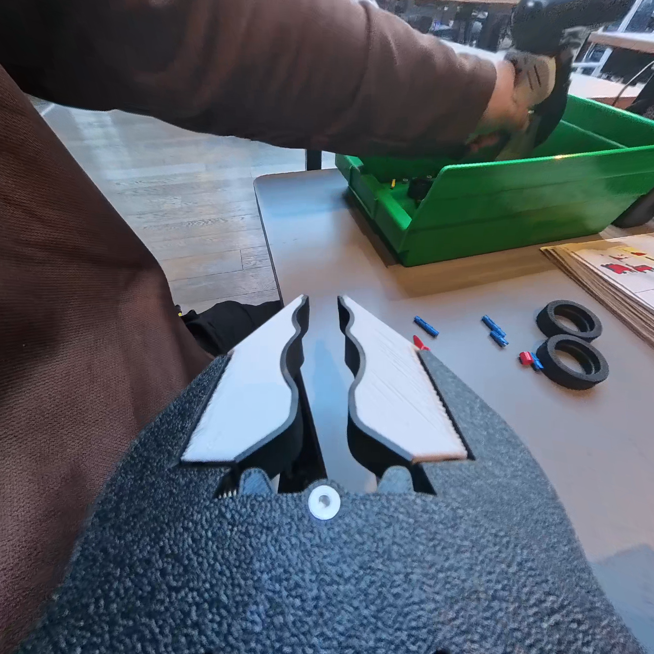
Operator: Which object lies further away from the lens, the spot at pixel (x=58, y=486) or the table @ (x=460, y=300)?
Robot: the table @ (x=460, y=300)
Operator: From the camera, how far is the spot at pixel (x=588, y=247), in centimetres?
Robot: roughly 29.6 centimetres
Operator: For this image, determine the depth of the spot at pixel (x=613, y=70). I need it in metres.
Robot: roughly 1.483 metres
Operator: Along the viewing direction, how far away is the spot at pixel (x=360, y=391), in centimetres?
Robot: roughly 8.1 centimetres
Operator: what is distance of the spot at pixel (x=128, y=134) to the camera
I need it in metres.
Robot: roughly 2.360 metres
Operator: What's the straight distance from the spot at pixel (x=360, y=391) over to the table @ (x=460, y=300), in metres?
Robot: roughly 0.217 metres
